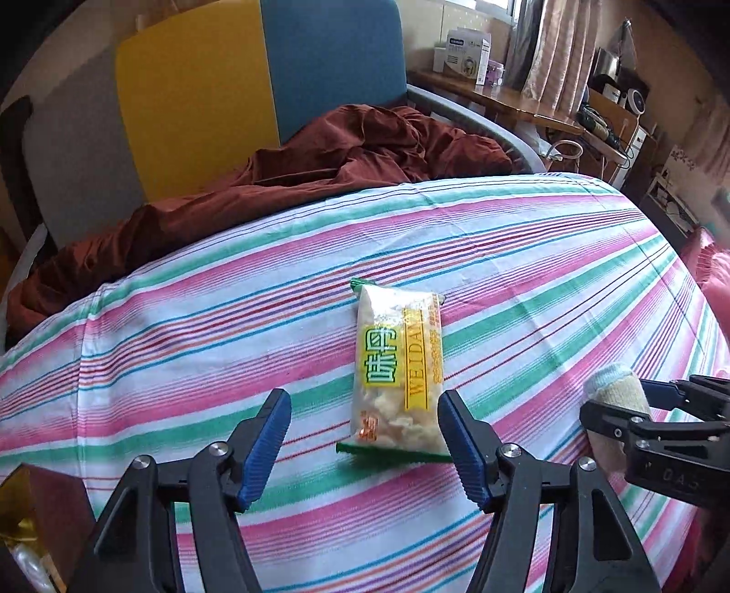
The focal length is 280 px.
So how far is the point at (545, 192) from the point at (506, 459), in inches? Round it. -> Around 14 in.
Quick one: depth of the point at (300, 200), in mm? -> 244 mm, roughly.
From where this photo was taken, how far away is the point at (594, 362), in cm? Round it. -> Maybe 16 cm.
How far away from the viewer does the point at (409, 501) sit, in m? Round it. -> It's about 0.12 m away.
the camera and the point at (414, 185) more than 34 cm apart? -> No
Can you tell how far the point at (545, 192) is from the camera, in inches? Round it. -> 11 in from the camera.
